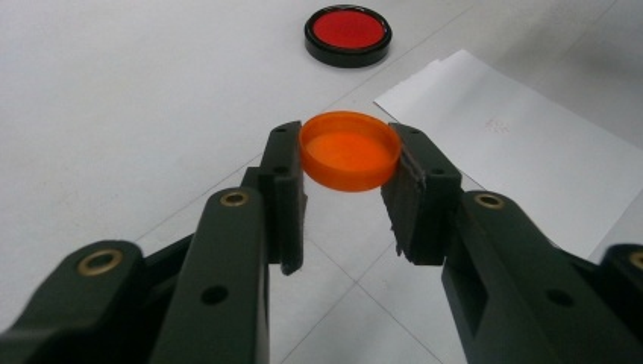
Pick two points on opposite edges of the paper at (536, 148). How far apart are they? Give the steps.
Actual span ≈ 15.5 cm
Edge pixels: (429, 65), (621, 215)
Apparent span = √((621 - 429)² + (215 - 65)²) = 244 px
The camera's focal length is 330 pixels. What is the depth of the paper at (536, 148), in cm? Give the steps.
Distance from the camera = focal length × actual span / apparent span = 330 × 15.5 / 244 = 21.0 cm
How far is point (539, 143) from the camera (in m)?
0.213
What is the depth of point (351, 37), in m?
0.254
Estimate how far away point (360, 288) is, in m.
0.157
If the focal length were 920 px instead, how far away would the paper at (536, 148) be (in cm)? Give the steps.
Distance from the camera = focal length × actual span / apparent span = 920 × 15.5 / 244 = 58.4 cm
